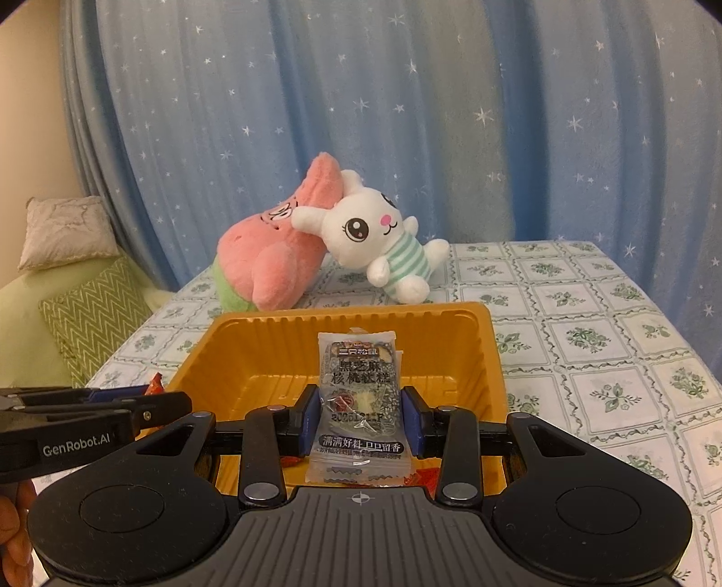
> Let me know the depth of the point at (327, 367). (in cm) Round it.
roughly 15 centimetres
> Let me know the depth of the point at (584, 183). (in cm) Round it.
roughly 51 centimetres
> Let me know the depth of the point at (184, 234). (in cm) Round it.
roughly 107 centimetres
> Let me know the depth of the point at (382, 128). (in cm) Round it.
roughly 63 centimetres
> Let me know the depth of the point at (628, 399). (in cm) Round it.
roughly 23 centimetres
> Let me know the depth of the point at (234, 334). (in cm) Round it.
roughly 34 centimetres
